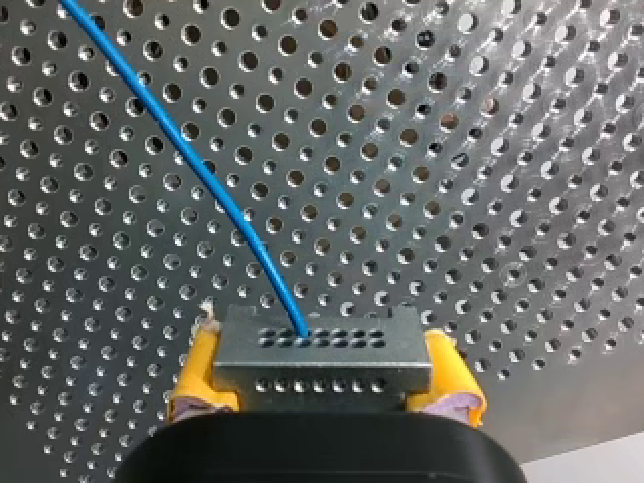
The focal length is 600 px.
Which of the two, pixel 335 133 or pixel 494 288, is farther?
pixel 494 288

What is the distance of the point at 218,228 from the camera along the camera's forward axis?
1.061 feet

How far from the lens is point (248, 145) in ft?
0.996

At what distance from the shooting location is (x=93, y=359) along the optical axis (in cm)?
35.2

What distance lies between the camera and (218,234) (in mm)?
321

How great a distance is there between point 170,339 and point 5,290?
0.094 meters

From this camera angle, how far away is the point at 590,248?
1.058ft

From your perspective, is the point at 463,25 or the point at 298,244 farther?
the point at 298,244

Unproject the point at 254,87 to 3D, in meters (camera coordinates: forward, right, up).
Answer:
(0.293, -0.032, 0.074)

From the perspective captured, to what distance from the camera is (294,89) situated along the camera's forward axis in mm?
294

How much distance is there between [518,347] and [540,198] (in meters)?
0.088

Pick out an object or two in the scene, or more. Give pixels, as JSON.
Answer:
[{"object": "grey connector", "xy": [323, 349]}]

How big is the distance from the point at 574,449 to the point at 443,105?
8.92 inches

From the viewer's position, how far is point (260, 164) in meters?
0.307

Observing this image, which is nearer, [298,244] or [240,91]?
[240,91]

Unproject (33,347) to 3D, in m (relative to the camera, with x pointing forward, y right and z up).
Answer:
(0.353, -0.169, -0.062)

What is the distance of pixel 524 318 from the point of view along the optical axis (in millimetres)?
336
